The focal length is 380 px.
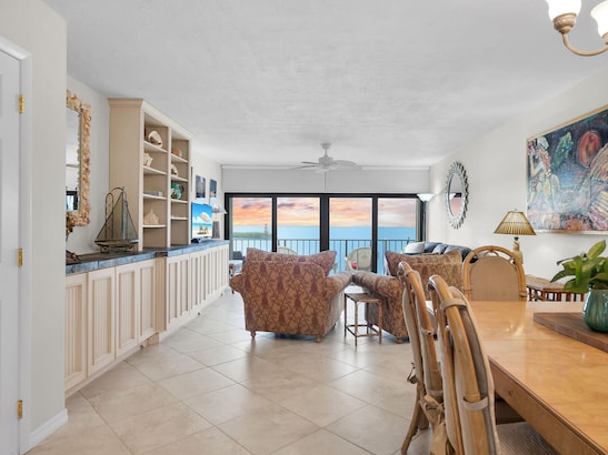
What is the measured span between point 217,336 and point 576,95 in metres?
4.26

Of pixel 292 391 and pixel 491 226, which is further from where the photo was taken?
pixel 491 226

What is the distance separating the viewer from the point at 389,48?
2722 mm

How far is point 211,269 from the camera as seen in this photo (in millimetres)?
5740

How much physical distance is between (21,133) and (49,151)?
212mm

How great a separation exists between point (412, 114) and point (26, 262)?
3.85m

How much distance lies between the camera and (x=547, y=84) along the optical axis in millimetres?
3343

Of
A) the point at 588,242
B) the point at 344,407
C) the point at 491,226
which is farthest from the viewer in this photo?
the point at 491,226

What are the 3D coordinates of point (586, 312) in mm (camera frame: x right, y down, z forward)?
(1152, 347, 1491)

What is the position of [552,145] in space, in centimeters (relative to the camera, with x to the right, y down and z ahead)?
(243, -80, 358)

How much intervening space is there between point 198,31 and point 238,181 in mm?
5741

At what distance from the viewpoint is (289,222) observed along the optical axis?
8518mm

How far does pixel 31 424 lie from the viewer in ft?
6.93

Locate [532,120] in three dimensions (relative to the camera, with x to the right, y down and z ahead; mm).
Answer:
(2504, -1172, 4020)

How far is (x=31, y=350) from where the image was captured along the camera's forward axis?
2.10 metres

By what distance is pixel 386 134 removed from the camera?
532 cm

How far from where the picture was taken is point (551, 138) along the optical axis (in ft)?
11.8

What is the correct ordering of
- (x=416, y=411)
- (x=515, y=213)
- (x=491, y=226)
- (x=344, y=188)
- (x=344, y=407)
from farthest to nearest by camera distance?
(x=344, y=188), (x=491, y=226), (x=515, y=213), (x=344, y=407), (x=416, y=411)

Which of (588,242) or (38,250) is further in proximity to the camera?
(588,242)

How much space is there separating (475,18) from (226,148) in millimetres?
4748

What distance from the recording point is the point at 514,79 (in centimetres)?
323

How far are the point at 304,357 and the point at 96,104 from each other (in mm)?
3138

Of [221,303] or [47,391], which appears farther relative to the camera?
[221,303]
